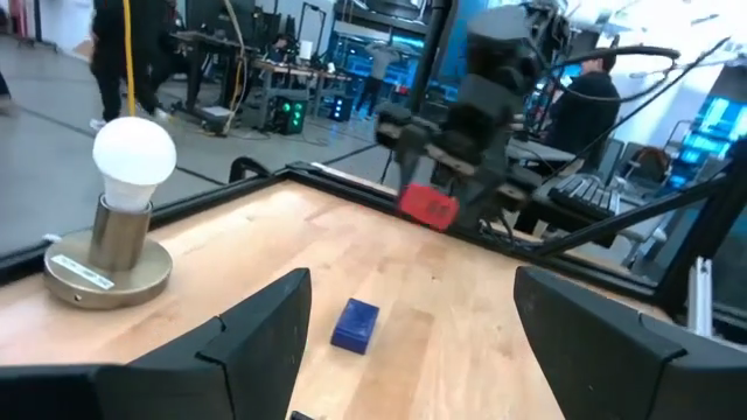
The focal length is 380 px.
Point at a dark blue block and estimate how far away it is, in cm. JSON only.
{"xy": [356, 322], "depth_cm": 36.9}
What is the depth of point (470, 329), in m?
0.441
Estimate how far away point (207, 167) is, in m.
3.316
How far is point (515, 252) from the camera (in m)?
0.692
